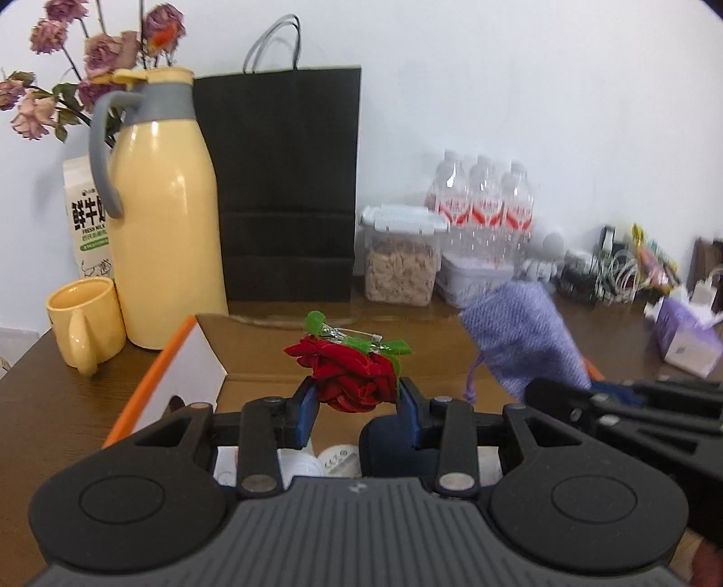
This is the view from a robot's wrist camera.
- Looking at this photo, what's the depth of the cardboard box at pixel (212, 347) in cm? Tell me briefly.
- Looks like 29.0 cm.
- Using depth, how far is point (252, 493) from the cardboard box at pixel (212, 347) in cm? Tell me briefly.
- Around 26.2 cm, point to point.
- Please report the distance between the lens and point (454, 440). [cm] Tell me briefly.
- 7.7 cm from the camera.
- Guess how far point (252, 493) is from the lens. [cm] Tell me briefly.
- Estimated at 5.6 cm.
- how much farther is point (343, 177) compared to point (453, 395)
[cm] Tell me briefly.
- 11.4 cm, approximately.
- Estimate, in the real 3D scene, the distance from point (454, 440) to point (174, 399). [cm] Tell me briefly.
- Close to 20.8 cm.
